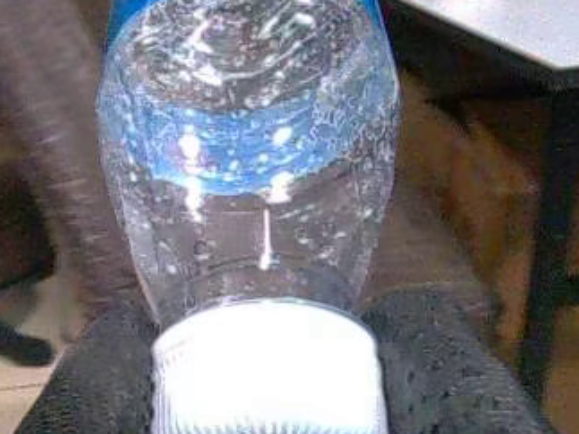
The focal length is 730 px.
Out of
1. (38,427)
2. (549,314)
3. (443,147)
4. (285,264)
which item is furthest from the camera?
(443,147)

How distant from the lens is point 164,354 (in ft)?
0.28

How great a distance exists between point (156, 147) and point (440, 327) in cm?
4.8

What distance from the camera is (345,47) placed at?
113 mm

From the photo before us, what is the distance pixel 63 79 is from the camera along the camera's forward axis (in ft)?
2.57

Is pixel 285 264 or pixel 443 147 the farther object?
pixel 443 147

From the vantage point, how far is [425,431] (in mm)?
73

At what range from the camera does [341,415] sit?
0.08m

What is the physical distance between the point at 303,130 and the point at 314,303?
2.9 cm

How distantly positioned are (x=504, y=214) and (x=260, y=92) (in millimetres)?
746

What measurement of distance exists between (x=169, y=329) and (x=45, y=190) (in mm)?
641

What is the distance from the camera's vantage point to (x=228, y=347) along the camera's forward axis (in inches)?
3.15

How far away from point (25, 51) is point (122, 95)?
63.7 centimetres

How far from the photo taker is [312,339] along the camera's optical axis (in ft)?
0.27

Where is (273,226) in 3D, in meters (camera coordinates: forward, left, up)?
(0.097, 0.002, -0.001)

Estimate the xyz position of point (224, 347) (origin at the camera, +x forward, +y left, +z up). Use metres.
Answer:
(0.080, 0.007, -0.014)

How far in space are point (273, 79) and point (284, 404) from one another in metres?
0.05

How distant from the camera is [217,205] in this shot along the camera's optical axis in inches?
3.88

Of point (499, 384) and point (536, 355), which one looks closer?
point (499, 384)

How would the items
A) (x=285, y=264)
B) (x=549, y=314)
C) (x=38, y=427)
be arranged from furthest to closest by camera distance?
1. (x=549, y=314)
2. (x=285, y=264)
3. (x=38, y=427)

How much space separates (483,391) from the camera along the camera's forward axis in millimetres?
72

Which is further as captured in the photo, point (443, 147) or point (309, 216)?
point (443, 147)

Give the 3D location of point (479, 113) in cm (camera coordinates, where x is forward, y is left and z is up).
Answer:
(90.7, -22.1, 12.0)
